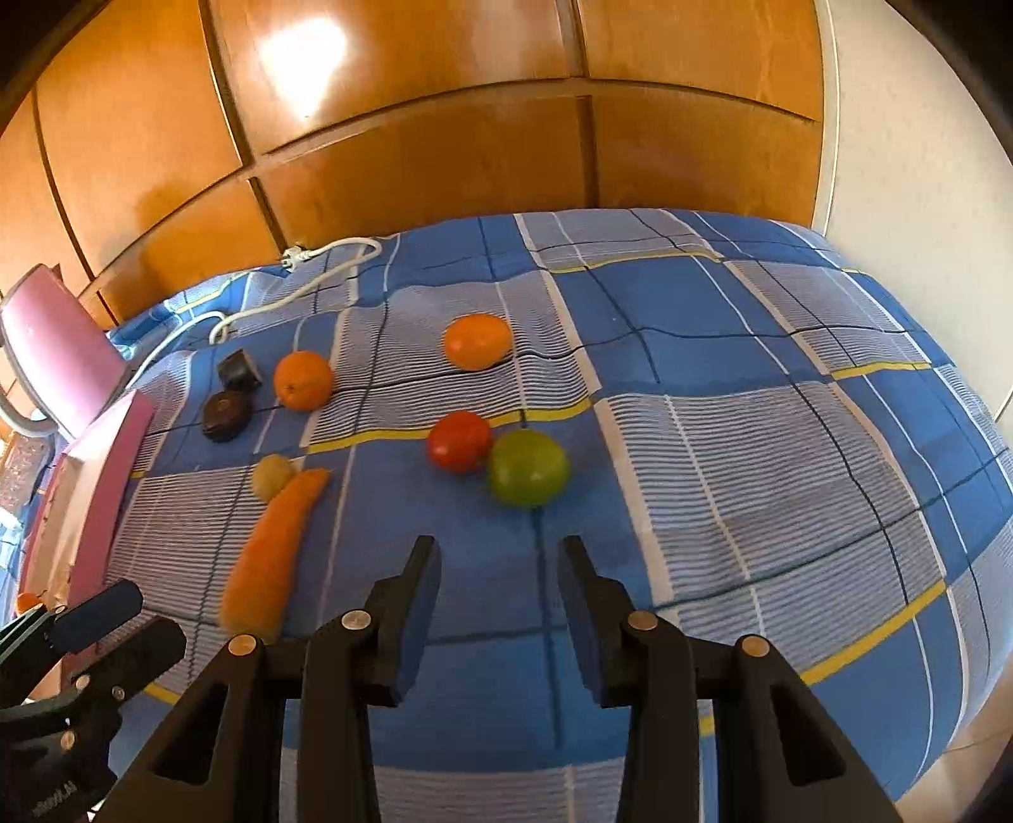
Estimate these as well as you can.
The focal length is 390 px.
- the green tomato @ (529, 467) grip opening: 32 mm
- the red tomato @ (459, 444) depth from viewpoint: 171 mm
